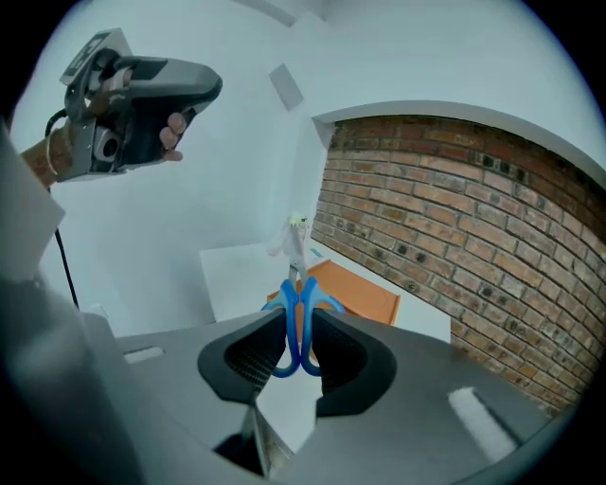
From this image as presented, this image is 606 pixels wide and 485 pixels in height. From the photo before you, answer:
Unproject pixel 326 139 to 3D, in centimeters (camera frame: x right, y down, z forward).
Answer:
(13.4, -55.7, 69.5)

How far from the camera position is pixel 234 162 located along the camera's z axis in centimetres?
59.5

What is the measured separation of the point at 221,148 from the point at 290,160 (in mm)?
338

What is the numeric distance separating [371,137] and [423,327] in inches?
30.57

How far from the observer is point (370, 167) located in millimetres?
567

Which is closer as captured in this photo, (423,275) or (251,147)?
(423,275)

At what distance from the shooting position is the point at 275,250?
61.6 centimetres

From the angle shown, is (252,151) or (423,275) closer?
(423,275)

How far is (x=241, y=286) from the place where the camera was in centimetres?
37.9

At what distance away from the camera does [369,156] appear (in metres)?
0.56

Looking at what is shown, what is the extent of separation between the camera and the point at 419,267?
0.45 meters

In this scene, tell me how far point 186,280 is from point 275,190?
67.1cm

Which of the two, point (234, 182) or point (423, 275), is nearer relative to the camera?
point (423, 275)

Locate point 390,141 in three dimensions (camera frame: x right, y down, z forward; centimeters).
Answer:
(37.7, -41.8, 48.0)

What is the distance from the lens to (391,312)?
11.14 inches

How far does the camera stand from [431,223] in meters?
0.41

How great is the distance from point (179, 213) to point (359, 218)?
0.81 m

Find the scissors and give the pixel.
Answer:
[306, 296]
